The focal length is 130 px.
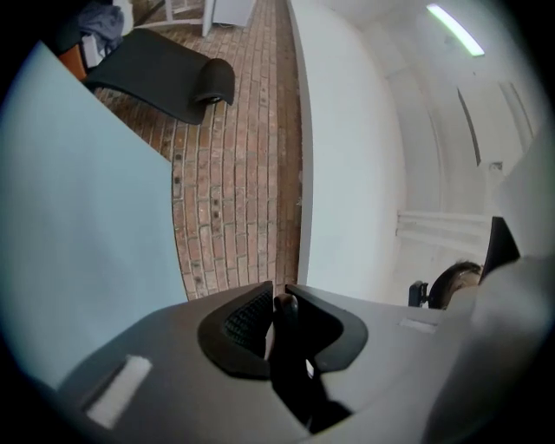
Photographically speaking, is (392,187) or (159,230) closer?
(159,230)

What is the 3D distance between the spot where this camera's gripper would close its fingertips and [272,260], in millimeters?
679

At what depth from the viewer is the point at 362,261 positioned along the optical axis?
36.45 inches

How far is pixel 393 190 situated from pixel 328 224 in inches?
40.38

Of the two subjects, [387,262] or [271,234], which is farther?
[387,262]

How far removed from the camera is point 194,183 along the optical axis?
0.541 m

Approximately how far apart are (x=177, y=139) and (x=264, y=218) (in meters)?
0.601

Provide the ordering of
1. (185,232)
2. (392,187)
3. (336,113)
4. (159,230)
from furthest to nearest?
(392,187), (336,113), (185,232), (159,230)

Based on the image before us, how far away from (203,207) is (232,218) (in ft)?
0.500

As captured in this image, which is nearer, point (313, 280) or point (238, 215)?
point (238, 215)

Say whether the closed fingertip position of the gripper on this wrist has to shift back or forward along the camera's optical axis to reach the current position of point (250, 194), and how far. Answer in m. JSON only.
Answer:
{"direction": "forward", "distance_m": 0.547}

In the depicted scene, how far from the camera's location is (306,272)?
2.354 feet

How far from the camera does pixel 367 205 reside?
85.9 centimetres

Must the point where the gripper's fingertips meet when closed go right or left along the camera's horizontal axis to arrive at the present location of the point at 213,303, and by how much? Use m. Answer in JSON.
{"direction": "left", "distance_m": 0.046}

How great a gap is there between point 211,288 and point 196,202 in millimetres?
464

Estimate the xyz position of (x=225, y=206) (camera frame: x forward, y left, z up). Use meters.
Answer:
(0.616, 0.250, 0.067)

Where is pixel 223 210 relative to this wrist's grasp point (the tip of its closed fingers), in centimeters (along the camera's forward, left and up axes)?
(50.3, 27.0, 10.3)

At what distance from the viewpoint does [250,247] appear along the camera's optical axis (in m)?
0.694

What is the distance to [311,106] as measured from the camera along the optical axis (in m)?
0.578

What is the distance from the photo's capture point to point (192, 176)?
533mm

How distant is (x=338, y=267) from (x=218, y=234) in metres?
0.768

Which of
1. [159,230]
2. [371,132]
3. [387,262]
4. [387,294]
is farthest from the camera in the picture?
[387,294]

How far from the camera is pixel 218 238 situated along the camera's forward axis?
61.9cm

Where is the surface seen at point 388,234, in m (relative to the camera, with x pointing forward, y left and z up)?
(1.108, -1.139, -0.145)

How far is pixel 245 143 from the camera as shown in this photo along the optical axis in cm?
61.0

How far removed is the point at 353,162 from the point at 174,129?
1.029m

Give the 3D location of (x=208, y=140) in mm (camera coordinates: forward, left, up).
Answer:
(535, 330, 385)
